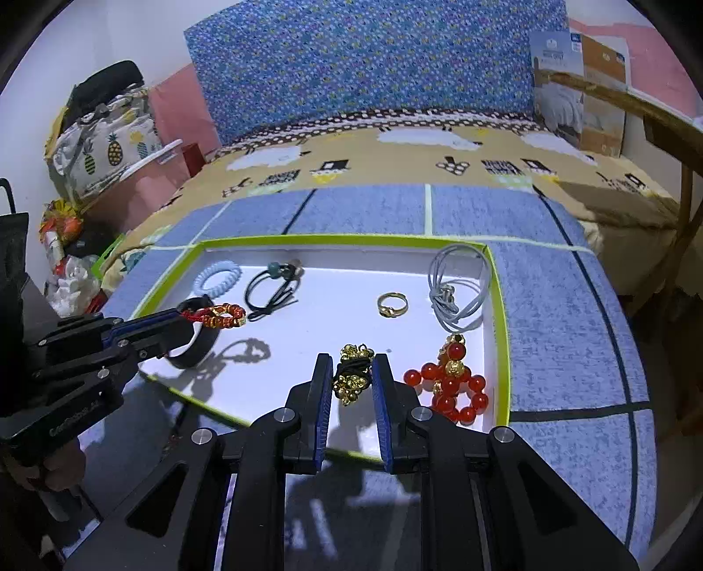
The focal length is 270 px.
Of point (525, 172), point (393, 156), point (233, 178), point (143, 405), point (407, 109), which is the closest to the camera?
point (143, 405)

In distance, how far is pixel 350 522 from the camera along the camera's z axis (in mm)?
100

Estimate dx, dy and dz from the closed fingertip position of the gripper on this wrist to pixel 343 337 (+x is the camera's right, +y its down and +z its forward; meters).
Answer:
(-0.005, -0.008, 0.052)

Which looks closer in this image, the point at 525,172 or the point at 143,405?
the point at 143,405

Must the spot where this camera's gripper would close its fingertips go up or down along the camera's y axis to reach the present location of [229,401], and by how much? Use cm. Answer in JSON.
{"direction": "down", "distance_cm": 3.5}

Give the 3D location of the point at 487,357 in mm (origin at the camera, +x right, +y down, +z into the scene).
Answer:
(84, 38, 146)

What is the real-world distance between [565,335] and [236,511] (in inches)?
8.14

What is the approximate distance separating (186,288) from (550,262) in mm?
356

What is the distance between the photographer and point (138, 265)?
1.063 feet

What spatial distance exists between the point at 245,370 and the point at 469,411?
145 millimetres

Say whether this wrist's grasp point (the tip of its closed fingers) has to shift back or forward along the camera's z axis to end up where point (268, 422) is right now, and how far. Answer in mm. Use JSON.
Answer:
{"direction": "back", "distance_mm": 59}

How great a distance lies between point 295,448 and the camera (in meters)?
0.064

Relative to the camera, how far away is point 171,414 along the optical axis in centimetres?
15.4

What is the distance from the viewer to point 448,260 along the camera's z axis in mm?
196

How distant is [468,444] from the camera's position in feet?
0.206

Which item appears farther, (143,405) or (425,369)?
(143,405)

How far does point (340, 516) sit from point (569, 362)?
6.61 inches

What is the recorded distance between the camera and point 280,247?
23.6cm

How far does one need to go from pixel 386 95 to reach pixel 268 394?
1.328 m

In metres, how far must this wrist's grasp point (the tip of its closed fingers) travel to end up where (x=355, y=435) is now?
0.041

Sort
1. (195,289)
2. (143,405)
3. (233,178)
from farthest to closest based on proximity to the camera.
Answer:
(233,178) → (195,289) → (143,405)

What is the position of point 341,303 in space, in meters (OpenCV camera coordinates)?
(-0.006, 0.006, 0.203)

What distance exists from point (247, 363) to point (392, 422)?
13.6 centimetres

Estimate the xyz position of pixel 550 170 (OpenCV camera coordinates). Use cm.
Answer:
(51.9, -32.2, 49.9)

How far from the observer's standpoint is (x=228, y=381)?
0.556 feet

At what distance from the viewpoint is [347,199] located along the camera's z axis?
0.323 metres

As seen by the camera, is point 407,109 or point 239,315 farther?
point 407,109
